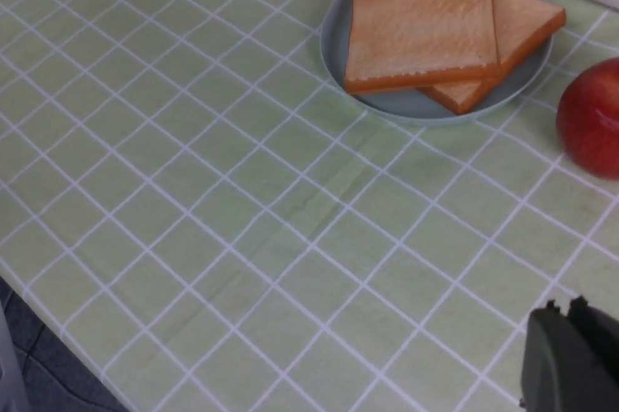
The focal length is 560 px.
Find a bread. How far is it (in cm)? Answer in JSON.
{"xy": [422, 33], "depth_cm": 43.6}
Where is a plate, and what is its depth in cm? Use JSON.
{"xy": [403, 106], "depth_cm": 45.2}
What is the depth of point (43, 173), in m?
0.474
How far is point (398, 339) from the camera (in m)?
0.366
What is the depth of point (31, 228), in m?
0.449
